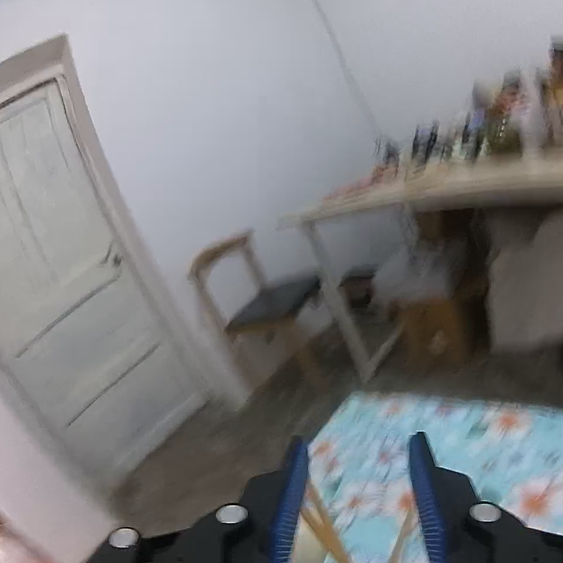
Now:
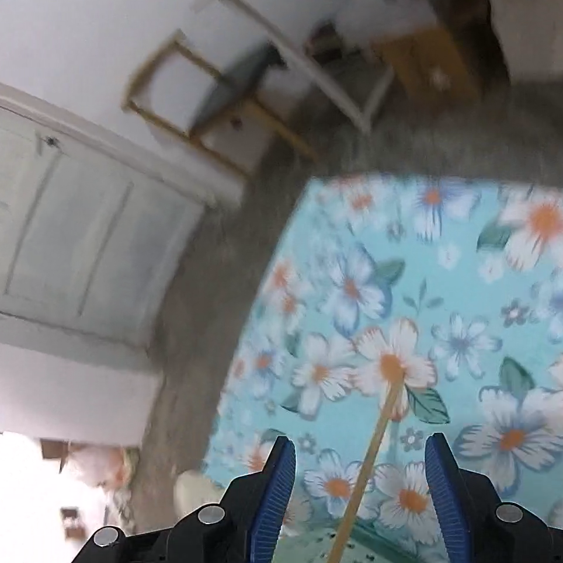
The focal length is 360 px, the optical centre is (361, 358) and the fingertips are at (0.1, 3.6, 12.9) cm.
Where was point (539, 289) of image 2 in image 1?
[502, 453]
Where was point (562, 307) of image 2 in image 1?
[515, 461]
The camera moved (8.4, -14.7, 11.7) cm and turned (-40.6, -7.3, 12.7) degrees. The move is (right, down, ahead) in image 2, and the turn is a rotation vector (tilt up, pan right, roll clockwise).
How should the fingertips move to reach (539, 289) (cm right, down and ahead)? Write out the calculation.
In image 1: (502, 453)
Lens distortion: too large to triangulate
Depth ≈ 19.7 cm
Right of the camera ≈ 10.9 cm
Down from the camera ≈ -4.2 cm
From the fingertips = (right, down, depth) - fingertips = (10.9, -4.2, 19.7) - (0.1, 3.6, 12.9) = (10.8, -7.8, 6.8) cm
Between the fingers? no
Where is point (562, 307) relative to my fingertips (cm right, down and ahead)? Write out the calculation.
In image 1: (515, 461)
Lens distortion: too large to triangulate
Depth ≈ 18.9 cm
Right of the camera ≈ 12.0 cm
Down from the camera ≈ -3.0 cm
From the fingertips = (right, down, depth) - fingertips = (12.0, -3.0, 18.9) - (0.1, 3.6, 12.9) = (11.9, -6.6, 6.0) cm
Between the fingers? no
